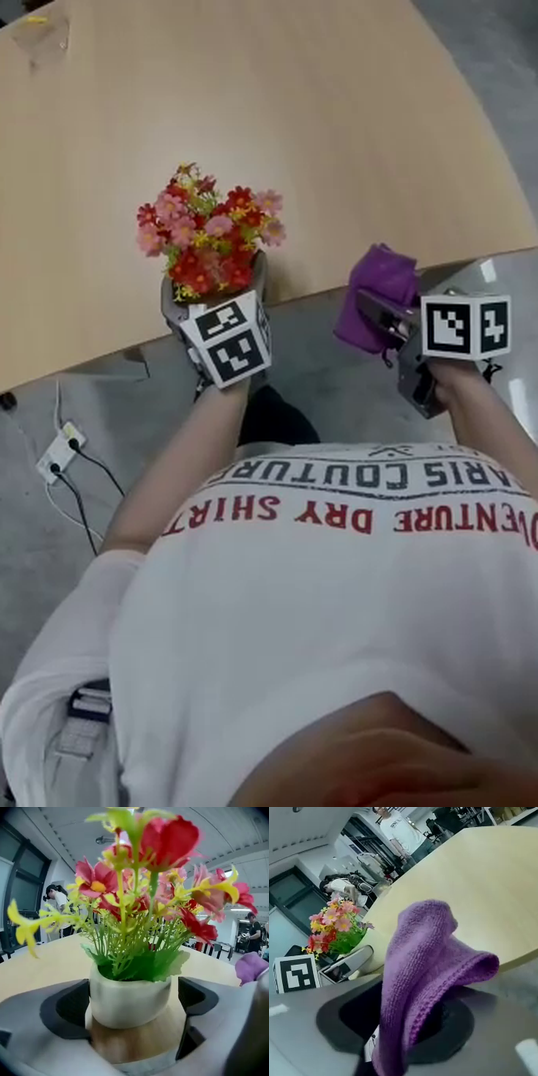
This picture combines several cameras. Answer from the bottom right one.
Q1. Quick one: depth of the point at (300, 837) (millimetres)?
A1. The depth of the point at (300, 837) is 1409 millimetres.

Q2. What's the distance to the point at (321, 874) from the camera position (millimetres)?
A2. From the lens, the point at (321, 874) is about 1880 millimetres away.

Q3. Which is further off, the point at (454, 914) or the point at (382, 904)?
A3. Depth comparison of the point at (454, 914) and the point at (382, 904): the farther is the point at (382, 904).

